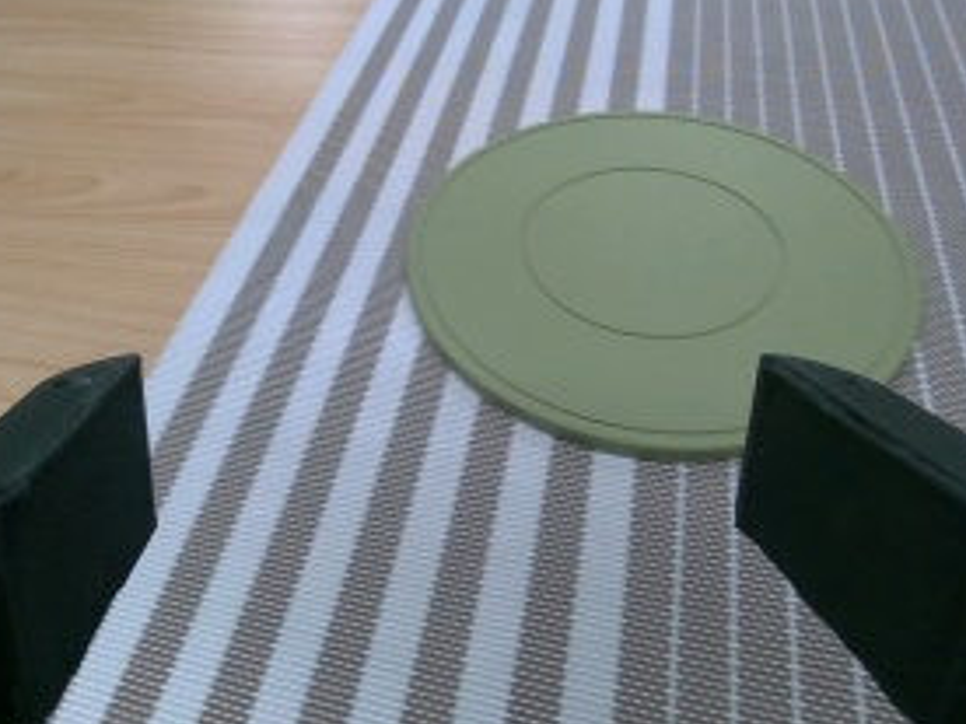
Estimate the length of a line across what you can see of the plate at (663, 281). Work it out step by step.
Physical size ≈ 15.6 cm
Edge pixels: (411, 286), (918, 286)
Apparent size = 918 - 411 = 507 px
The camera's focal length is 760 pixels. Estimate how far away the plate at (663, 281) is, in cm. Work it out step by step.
Depth = focal length × physical size / apparent size = 760 × 15.6 / 507 = 23.4 cm
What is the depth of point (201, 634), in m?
0.188
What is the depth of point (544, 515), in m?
0.199
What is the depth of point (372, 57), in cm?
36.3
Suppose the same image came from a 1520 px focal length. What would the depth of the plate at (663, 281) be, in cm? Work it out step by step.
Depth = focal length × physical size / apparent size = 1520 × 15.6 / 507 = 46.8 cm
